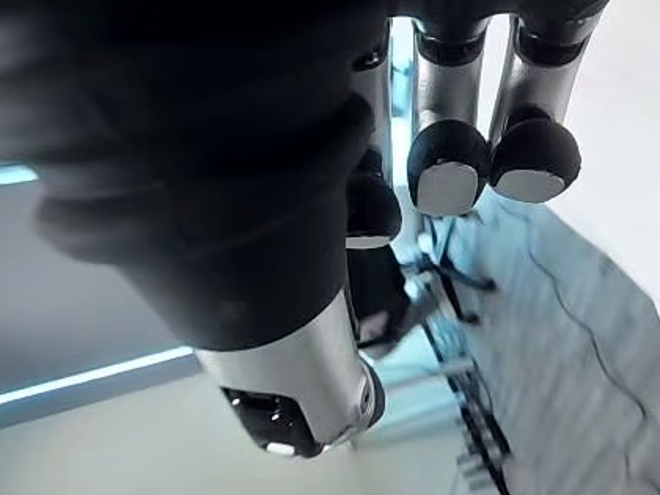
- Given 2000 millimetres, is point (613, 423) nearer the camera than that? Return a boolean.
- True
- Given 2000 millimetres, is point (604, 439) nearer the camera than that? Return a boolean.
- True
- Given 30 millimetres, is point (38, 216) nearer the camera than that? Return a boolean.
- False
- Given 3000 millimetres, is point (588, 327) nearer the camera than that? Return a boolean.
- True
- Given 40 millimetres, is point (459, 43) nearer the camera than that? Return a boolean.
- False
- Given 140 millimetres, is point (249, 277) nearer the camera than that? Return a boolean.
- True
